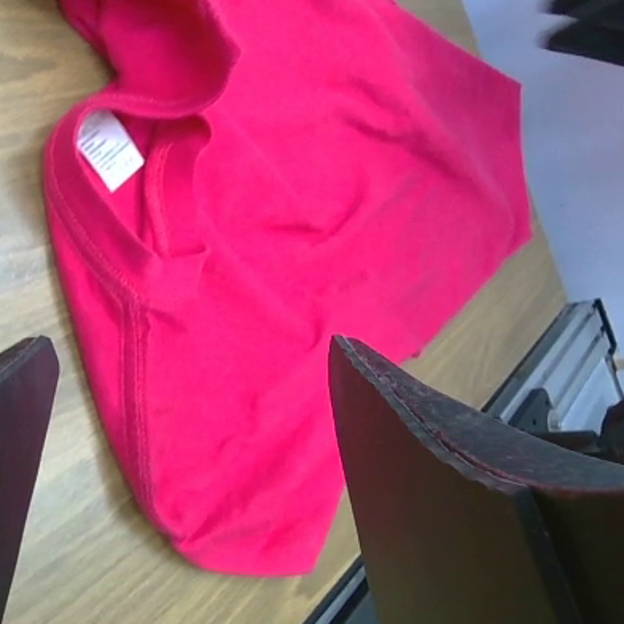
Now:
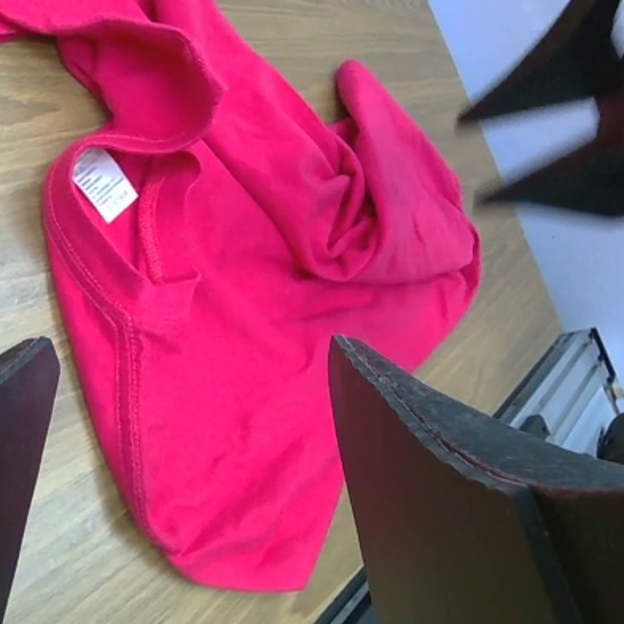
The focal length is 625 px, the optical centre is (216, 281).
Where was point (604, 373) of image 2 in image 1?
[605, 344]
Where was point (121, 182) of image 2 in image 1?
[127, 146]
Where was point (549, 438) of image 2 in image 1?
[552, 413]
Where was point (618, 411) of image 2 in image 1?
[618, 383]
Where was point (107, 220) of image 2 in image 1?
[111, 188]
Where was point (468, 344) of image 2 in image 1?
[476, 317]
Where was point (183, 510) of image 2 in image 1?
[189, 495]
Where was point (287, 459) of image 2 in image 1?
[295, 440]
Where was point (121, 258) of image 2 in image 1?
[127, 230]
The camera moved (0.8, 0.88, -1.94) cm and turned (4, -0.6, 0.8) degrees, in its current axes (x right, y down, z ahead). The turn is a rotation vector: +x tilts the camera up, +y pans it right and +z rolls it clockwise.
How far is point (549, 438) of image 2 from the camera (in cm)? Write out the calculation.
Match in image 1: (552, 413)
Lens distortion: small
Without the rotation = (552, 413) rotated by (-4, 0.6, -0.8) degrees = (569, 455)
Parallax in x = 569 − 549 = 20 px
Pixels from centre = 569 − 216 = 353 px
Depth = (focal length × move right − pixels from centre × move ahead) ÷ parallax = (625 × 0.8 − 353 × (-1.94)) ÷ 20 = (500 − (-684.82)) ÷ 20 = 1184.82 ÷ 20 = 59.2 cm
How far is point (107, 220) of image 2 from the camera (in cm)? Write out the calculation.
Match in image 1: (111, 188)
Lens distortion: small
Without the rotation = (111, 188) rotated by (-4, 0.6, -0.8) degrees = (118, 234)
Parallax in y = 234 − 220 = 14 px
Pixels from centre = 234 − 281 = -47 px
Depth = (focal length × move down − pixels from centre × move ahead) ÷ parallax = (625 × 0.88 − (-47) × (-1.94)) ÷ 14 = (550 − 91.18) ÷ 14 = 458.82 ÷ 14 = 32.8 cm
